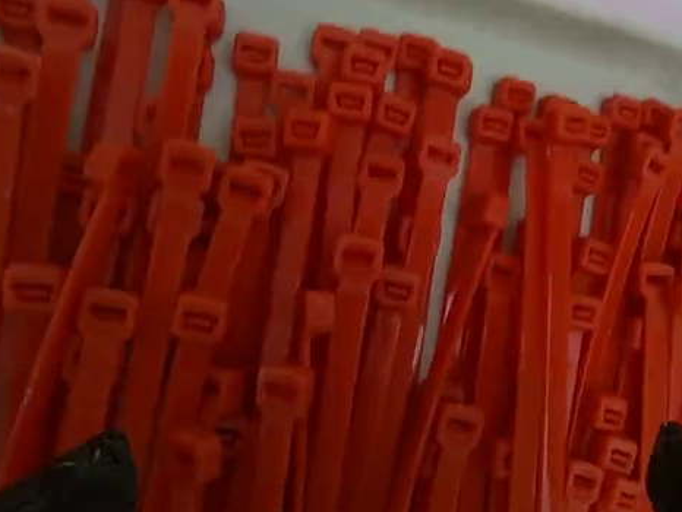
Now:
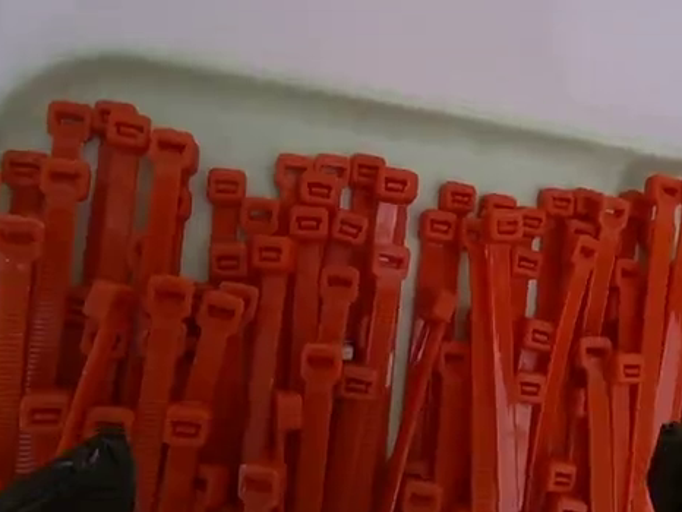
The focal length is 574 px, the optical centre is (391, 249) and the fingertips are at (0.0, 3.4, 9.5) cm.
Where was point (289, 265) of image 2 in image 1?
[326, 145]
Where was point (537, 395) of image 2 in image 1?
[591, 321]
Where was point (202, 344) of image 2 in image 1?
[221, 227]
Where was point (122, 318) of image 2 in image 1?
[128, 188]
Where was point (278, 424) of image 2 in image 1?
[306, 325]
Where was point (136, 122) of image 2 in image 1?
out of view
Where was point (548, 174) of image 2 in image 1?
[614, 81]
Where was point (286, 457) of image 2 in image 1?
[312, 364]
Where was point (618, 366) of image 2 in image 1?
out of view
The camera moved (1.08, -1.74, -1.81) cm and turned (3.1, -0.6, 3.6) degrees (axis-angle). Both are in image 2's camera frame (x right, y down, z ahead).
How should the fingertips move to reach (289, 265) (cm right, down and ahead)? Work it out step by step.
Match in image 1: (326, 145)
Lens distortion: small
With the camera's turn undone = (326, 145) rotated by (-3.1, 0.6, -3.6) degrees = (327, 181)
Parallax in y = 181 - 265 = -84 px
Pixels from centre = 181 - 249 = -68 px
Depth = (focal length · move down - pixels from centre · move ahead) / parallax = (574 · (-1.74) - (-68) · (-1.81)) / (-84) = (-998.76 - 123.08) / (-84) = -1121.84 / (-84) = 13.4 cm
Right of the camera = (x - centre x) · depth / focal length = (289 - 391) · 13.4 / 574 = -2.4 cm
Down from the camera = (y - centre y) · depth / focal length = (265 - 249) · 13.4 / 574 = 0.4 cm
Offset = (right, down, depth) - fingertips = (-2.4, 0.4, 13.4) - (0.0, 3.4, 9.5) = (-2.4, -3.0, 3.9) cm
If I closed now, would that point be between the fingertips? no
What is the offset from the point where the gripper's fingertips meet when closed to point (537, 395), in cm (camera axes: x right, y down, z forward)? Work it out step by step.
Match in image 1: (591, 321)
Lens distortion: small
With the camera's turn undone = (591, 321) rotated by (-3.1, 0.6, -3.6) degrees = (605, 340)
Parallax in x = 605 - 537 = 68 px
Pixels from centre = 605 - 391 = 214 px
Depth = (focal length · move right - pixels from centre · move ahead) / parallax = (574 · 1.08 - 214 · (-1.81)) / 68 = (619.92 - (-387.34)) / 68 = 1007.26 / 68 = 14.8 cm
Right of the camera = (x - centre x) · depth / focal length = (537 - 391) · 14.8 / 574 = 3.8 cm
Down from the camera = (y - centre y) · depth / focal length = (395 - 249) · 14.8 / 574 = 3.8 cm
Offset = (right, down, depth) - fingertips = (3.8, 3.8, 14.8) - (0.0, 3.4, 9.5) = (3.8, 0.4, 5.3) cm
If I closed now, would that point be between the fingertips? no
